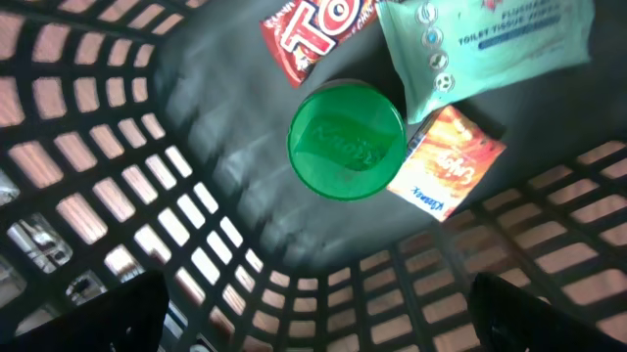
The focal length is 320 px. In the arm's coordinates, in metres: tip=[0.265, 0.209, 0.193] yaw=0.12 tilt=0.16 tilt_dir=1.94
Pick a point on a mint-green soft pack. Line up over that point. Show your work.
Mint-green soft pack: pixel (471, 45)
Where the gripper would land: (320, 189)
Error right in the image ≈ 0.098 m
Error up in the image ≈ 0.084 m
Image right, in the arm's axes = (cos(yaw), sin(yaw)) = (cos(0.12), sin(0.12)) = (0.993, 0.120)
Image up, in the arm's axes = (-sin(yaw), cos(yaw)) = (-0.120, 0.993)
Move = error right × image right + error up × image up = 0.098 × (0.993, 0.120) + 0.084 × (-0.120, 0.993) = (0.087, 0.095) m
Goal = tip + move = (0.265, 0.209) + (0.087, 0.095) = (0.352, 0.304) m
Length of the move = √(0.087² + 0.095²) = 0.129 m
Lined up before moving (within 0.02 m)? 0.129 ≥ 0.02, so no
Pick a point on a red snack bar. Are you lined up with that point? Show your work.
Red snack bar: pixel (312, 24)
Where the gripper would land: (320, 189)
Error right in the image ≈ -0.009 m
Error up in the image ≈ 0.096 m
Image right, in the arm's axes = (cos(yaw), sin(yaw)) = (cos(0.12), sin(0.12)) = (0.993, 0.120)
Image up, in the arm's axes = (-sin(yaw), cos(yaw)) = (-0.120, 0.993)
Move = error right × image right + error up × image up = -0.009 × (0.993, 0.120) + 0.096 × (-0.120, 0.993) = (-0.020, 0.094) m
Goal = tip + move = (0.265, 0.209) + (-0.020, 0.094) = (0.245, 0.303) m
Length of the move = √((-0.020)² + 0.094²) = 0.096 m
Lined up (within 0.02 m)? 0.096 ≥ 0.02, so no
